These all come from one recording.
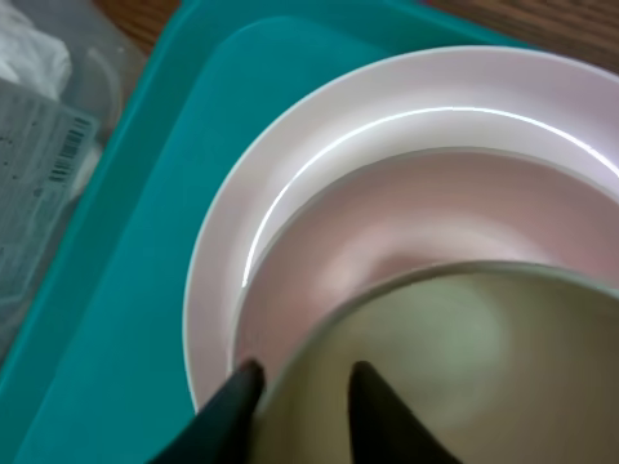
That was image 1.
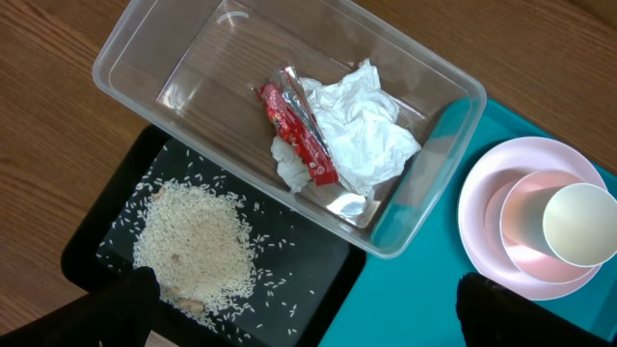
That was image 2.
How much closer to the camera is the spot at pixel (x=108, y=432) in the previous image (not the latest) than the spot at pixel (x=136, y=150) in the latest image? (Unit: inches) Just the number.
6.5

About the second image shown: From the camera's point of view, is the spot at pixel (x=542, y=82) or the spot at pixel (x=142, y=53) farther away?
spot at pixel (x=542, y=82)

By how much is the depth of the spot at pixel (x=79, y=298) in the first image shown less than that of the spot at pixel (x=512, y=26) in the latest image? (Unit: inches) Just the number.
8.6

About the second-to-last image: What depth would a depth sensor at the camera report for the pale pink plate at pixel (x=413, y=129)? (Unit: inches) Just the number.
6.0

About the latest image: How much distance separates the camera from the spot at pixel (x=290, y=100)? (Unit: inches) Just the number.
12.7

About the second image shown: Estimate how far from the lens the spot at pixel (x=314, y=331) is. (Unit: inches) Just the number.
13.9

